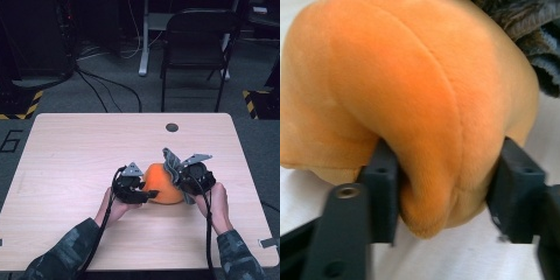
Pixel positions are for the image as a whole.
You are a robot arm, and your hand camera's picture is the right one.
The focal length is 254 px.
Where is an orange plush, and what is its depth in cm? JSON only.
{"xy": [407, 88], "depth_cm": 7.2}
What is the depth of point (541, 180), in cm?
7.2
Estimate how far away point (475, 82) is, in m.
0.07
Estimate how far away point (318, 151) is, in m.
0.10
